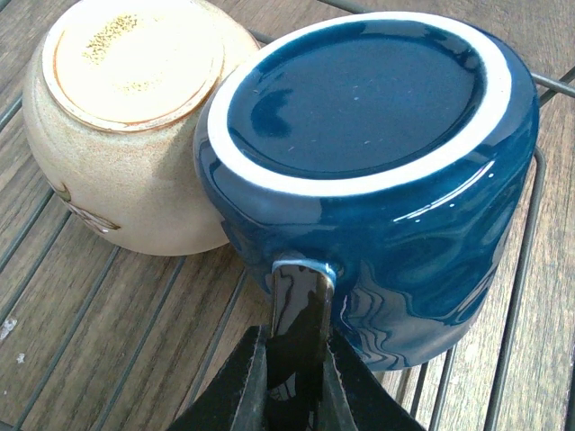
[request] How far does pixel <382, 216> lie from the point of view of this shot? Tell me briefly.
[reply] Depth: 0.070 meters.
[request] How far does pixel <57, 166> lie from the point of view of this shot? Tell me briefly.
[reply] Depth: 0.124 meters.
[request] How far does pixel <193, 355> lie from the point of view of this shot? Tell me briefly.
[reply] Depth: 0.170 meters.
